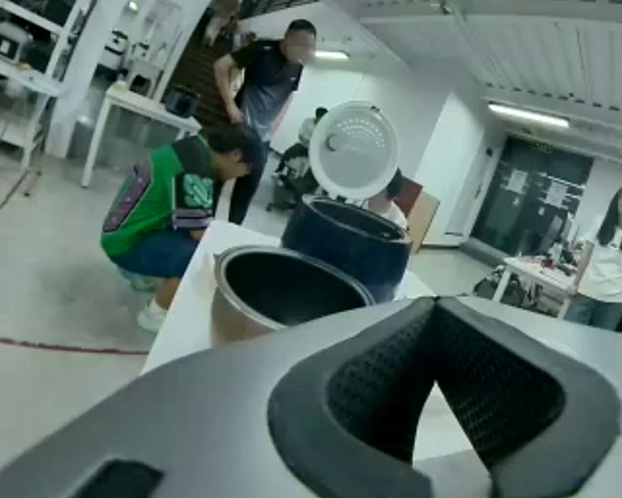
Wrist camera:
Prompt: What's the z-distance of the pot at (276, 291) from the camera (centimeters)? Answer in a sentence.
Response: From the lens, the pot at (276, 291) is about 54.7 centimeters away.

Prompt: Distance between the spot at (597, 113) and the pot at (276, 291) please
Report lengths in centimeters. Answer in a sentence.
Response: The spot at (597, 113) and the pot at (276, 291) are 418.1 centimeters apart.

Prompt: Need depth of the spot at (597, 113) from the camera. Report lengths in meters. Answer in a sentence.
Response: The spot at (597, 113) has a depth from the camera of 2.158 meters.

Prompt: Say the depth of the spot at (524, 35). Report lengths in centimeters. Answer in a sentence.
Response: The spot at (524, 35) lies at roughly 179.1 centimeters from the camera.

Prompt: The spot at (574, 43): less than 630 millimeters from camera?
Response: no

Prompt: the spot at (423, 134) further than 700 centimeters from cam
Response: no

